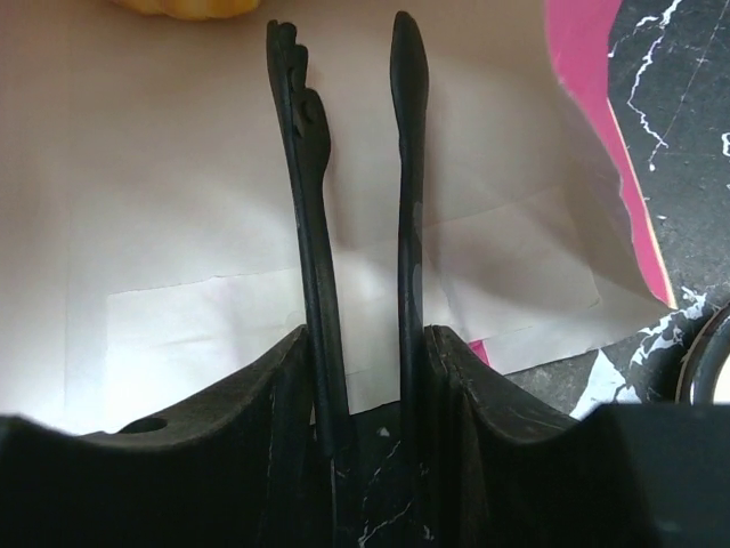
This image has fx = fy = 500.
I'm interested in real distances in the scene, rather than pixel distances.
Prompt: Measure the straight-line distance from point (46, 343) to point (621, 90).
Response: Approximately 220 mm.

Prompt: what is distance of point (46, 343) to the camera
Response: Approximately 180 mm.

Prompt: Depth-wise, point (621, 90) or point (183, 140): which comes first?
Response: Point (621, 90).

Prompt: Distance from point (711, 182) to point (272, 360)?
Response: Approximately 146 mm.

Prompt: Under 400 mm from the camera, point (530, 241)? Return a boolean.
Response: True

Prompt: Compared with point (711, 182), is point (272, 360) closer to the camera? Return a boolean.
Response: True

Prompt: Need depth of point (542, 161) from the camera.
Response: Approximately 163 mm.

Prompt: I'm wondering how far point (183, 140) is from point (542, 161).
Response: Approximately 132 mm.

